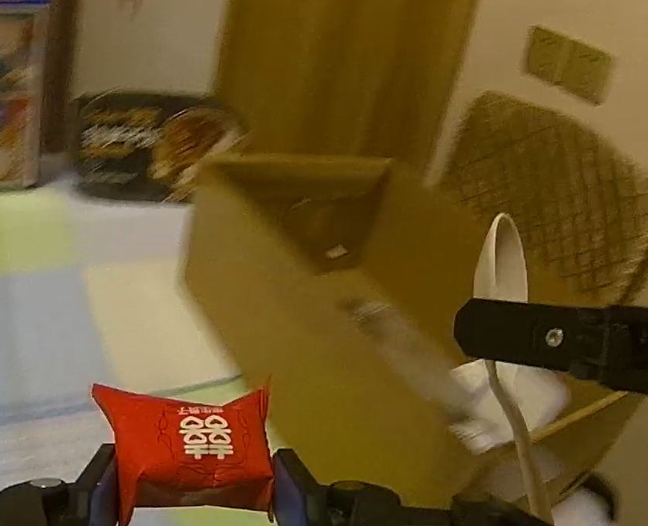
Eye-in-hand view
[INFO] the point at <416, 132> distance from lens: 43.2 inches.
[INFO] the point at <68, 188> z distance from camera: 24.8 inches.
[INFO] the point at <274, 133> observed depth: 35.4 inches.
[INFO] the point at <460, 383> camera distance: 18.3 inches.
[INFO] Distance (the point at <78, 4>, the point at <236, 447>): 58.2 inches.
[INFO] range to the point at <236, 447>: 5.5 inches.
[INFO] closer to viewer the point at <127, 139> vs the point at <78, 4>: The point at <127, 139>.
